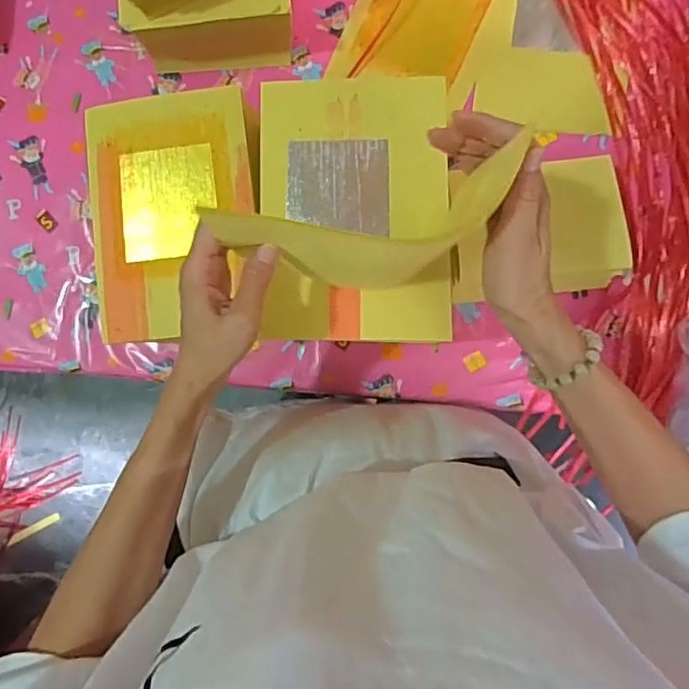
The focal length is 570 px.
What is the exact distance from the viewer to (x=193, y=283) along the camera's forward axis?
377 mm

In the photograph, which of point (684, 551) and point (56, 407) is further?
point (56, 407)

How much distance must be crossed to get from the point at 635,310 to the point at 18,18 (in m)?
0.777

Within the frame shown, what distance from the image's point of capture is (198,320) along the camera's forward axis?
1.254 ft

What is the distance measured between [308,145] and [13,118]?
40.1 centimetres

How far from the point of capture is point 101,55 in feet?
2.024

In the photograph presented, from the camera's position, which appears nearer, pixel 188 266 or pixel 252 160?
pixel 188 266

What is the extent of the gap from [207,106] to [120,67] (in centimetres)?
20.4

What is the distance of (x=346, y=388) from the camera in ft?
2.111

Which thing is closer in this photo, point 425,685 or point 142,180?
point 425,685

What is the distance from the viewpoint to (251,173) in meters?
0.517

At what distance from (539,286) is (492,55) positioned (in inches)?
15.21

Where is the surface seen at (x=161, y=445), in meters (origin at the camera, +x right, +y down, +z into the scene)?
(-0.128, 0.068, 0.390)

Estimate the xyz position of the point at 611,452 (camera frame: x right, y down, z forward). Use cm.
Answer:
(16.3, 6.4, 38.7)

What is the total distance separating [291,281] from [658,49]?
0.481 metres

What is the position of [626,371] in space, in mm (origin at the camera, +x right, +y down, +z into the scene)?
(285, 22, 632)

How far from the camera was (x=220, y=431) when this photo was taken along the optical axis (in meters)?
0.612

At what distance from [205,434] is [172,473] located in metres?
0.205

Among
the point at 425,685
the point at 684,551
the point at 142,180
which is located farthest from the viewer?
the point at 142,180

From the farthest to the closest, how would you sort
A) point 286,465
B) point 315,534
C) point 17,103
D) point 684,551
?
1. point 17,103
2. point 286,465
3. point 684,551
4. point 315,534

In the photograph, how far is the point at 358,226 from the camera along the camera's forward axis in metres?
0.489

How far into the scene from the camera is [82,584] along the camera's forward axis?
14.37 inches

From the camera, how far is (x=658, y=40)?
61.9cm
